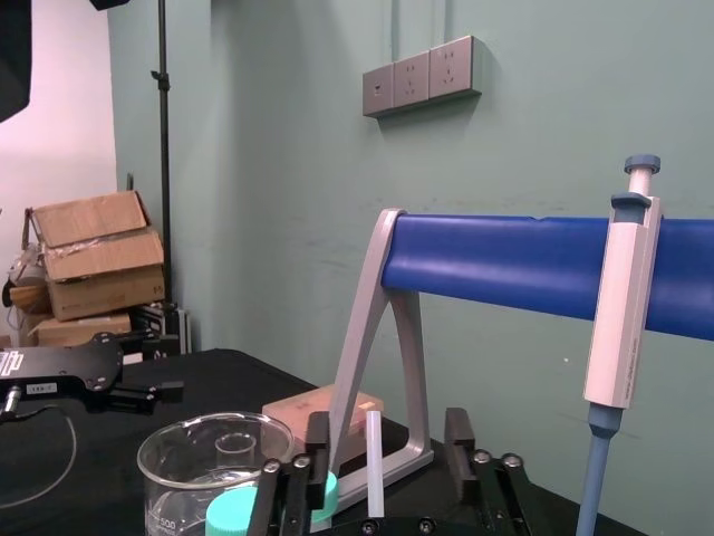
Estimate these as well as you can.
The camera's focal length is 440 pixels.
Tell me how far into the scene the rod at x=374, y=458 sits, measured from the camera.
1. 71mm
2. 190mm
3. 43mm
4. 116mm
2.
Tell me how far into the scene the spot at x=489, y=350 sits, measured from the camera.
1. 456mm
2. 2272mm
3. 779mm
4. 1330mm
3.
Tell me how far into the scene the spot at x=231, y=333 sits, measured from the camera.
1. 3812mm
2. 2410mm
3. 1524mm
3.
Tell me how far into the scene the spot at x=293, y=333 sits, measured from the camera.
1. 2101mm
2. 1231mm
2.
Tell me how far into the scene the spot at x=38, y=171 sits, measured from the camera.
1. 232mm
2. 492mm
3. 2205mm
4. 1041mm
3.
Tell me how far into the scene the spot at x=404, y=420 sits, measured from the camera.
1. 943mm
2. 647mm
1.
